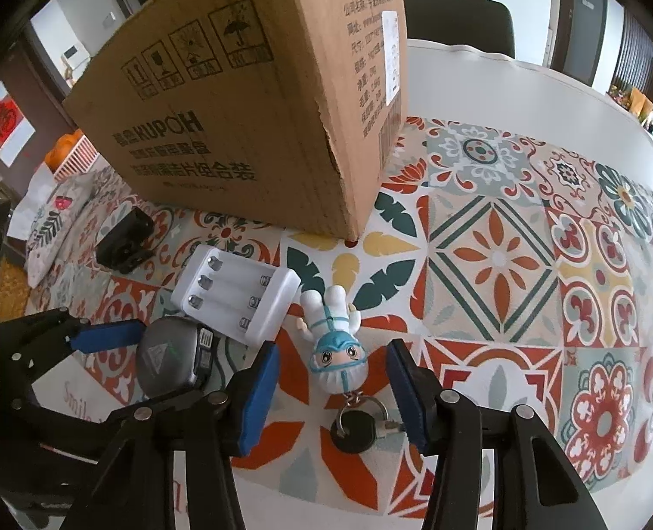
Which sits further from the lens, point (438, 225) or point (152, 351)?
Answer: Point (438, 225).
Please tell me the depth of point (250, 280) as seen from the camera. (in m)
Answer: 0.152 m.
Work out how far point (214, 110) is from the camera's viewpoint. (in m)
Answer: 0.088 m.
